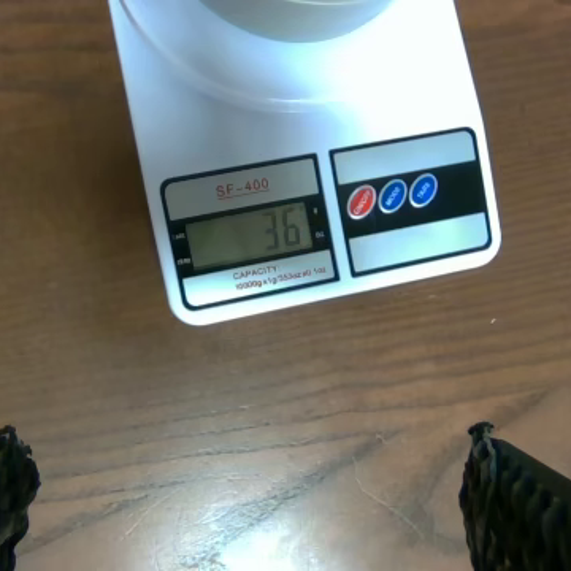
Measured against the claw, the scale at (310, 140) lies right.
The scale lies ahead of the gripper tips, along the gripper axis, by 0.15 metres.
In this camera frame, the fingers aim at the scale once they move up.
